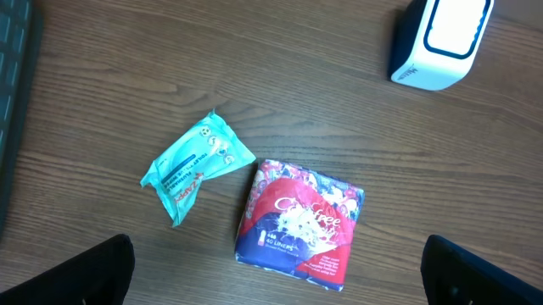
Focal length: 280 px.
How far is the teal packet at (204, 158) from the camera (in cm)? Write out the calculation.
True size ≈ 11.8 cm
Endpoints: (159, 197), (234, 134)
Apparent size = √((234 − 159)² + (197 − 134)²) = 98 px
Distance = focal length × true size / apparent size = 280 × 11.8 / 98 = 33.7 cm
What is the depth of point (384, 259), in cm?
38.2
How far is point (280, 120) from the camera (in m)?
0.37
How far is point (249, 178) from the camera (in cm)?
36.0
